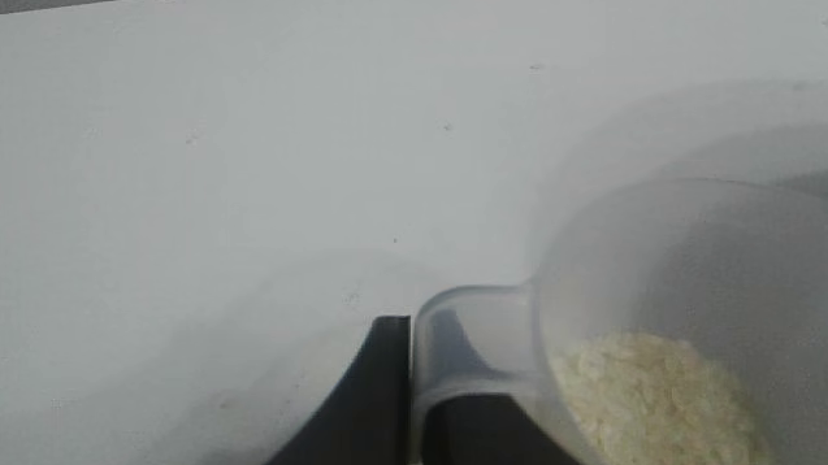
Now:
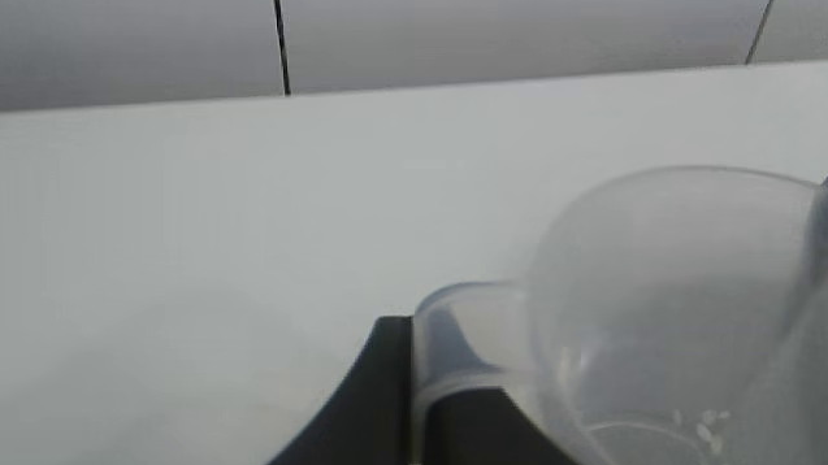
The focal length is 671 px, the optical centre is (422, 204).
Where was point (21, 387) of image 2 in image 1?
out of view
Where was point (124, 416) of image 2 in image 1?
[30, 408]
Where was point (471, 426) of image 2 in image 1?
on the gripper
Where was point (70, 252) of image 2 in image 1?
out of view
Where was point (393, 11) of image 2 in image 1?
out of view
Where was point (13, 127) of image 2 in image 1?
out of view
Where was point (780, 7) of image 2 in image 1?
out of view
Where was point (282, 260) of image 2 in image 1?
[247, 185]
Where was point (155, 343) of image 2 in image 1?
[76, 304]
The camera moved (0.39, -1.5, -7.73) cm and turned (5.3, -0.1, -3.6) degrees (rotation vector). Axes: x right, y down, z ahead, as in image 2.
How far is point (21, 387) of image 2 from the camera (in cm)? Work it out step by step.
Match in image 1: out of view, so can't triangulate
Depth by eye ≈ 26.1 cm
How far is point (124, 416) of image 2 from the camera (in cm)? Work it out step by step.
Match in image 1: (30, 408)
Lens distortion: small
Corrected for the turn = (30, 408) rotated by (-5.3, 0.1, 3.6) degrees = (5, 451)
Parallax in x = 5 - 124 = -119 px
Pixels from centre = 5 - 422 = -417 px
Depth = (focal length * move right - pixels from centre * move ahead) / parallax = (671 * 0.39 - (-417) * (-7.73)) / (-119) = (261.69 - 3223.41) / (-119) = -2961.72 / (-119) = 24.9 cm
